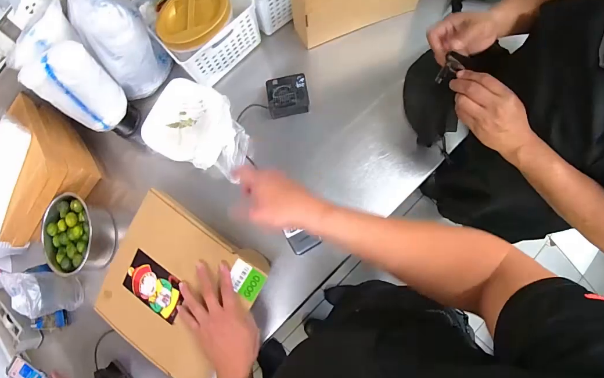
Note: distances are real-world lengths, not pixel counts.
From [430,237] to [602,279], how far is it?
1.736 m

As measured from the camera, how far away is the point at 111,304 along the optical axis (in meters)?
0.577

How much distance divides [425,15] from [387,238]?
0.613 m

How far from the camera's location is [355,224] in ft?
1.348

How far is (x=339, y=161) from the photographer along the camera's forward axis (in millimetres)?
698

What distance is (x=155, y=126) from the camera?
666 millimetres

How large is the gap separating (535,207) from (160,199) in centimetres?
79.0

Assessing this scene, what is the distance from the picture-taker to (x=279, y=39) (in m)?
0.767

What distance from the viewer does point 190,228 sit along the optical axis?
60.2 cm

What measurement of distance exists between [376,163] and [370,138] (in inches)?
2.15

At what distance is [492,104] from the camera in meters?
0.419

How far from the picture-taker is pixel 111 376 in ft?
1.979

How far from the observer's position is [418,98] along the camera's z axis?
2.152ft

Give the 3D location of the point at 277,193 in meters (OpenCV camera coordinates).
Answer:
(-0.032, 0.005, 0.461)

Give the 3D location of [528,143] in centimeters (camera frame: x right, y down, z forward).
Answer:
(31.9, -7.2, 43.3)

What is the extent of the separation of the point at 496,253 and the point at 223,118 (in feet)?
1.702

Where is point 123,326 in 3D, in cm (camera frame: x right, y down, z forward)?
(-34.7, 23.7, 56.9)
